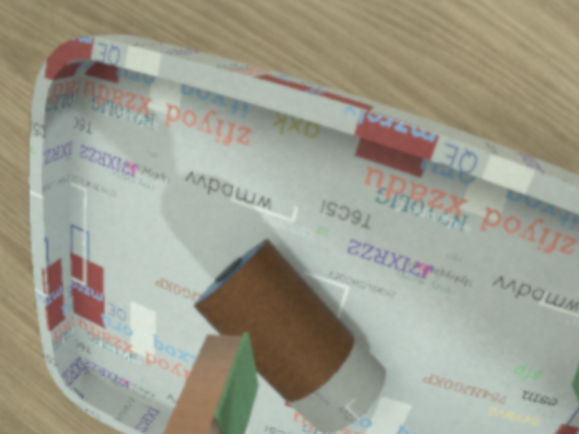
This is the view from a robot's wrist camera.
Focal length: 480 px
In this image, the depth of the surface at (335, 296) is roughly 6 inches.
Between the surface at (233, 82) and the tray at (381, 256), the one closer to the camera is the surface at (233, 82).
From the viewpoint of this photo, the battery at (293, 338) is 5 inches away.
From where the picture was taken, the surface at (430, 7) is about 5 inches away.
